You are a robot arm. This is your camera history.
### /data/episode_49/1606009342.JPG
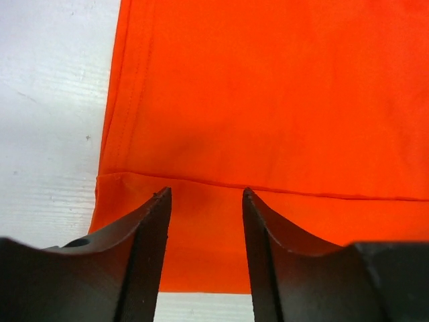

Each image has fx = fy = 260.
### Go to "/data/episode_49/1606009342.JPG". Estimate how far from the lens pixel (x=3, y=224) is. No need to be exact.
Around 186mm.

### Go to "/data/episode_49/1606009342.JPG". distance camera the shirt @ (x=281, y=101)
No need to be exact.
Around 211mm.

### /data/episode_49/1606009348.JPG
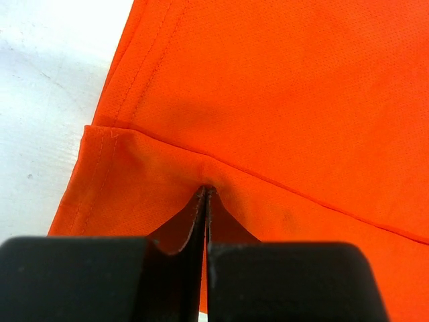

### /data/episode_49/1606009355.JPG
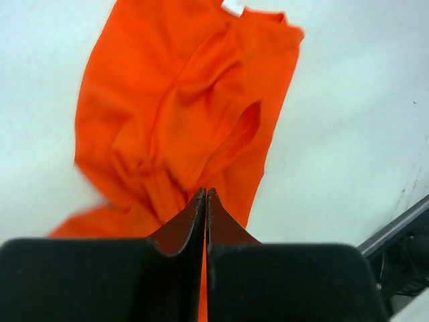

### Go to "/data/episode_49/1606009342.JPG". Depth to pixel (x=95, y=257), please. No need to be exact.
Around 53mm.

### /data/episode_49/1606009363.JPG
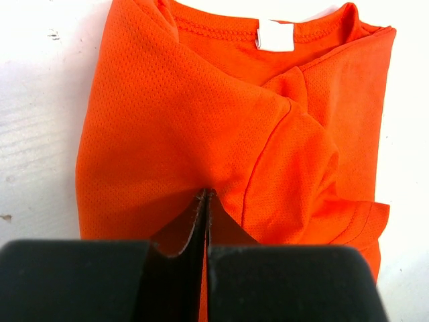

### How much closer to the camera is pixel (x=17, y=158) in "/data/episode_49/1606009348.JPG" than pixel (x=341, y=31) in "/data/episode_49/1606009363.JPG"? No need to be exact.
34mm.

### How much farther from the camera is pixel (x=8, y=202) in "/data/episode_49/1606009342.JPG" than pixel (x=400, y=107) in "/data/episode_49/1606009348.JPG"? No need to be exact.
38mm.

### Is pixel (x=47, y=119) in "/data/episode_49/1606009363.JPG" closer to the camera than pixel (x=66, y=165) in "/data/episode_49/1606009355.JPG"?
Yes.

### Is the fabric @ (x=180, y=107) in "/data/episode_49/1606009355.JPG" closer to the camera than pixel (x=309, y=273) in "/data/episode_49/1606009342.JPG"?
No.

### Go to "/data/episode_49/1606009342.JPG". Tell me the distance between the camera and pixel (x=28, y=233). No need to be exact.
Around 190mm.

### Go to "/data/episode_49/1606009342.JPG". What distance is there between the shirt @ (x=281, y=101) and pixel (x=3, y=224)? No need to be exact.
Around 228mm.

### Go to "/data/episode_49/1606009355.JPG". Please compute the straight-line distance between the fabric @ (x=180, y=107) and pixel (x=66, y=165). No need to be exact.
Around 128mm.

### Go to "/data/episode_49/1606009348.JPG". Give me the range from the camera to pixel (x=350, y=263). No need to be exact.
Around 34mm.

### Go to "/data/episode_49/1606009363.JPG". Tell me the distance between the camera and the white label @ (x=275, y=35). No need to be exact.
Around 149mm.

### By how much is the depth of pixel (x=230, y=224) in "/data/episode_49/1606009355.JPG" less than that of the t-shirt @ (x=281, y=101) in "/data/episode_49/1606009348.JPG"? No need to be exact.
43mm.

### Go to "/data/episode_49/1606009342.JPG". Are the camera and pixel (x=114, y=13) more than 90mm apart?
Yes.

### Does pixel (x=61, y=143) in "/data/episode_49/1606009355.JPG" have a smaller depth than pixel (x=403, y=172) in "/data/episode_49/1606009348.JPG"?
No.

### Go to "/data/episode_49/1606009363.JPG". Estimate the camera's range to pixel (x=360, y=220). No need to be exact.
Around 191mm.

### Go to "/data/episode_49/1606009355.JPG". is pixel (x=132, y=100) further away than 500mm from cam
No.

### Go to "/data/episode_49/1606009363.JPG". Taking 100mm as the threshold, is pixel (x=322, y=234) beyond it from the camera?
Yes.

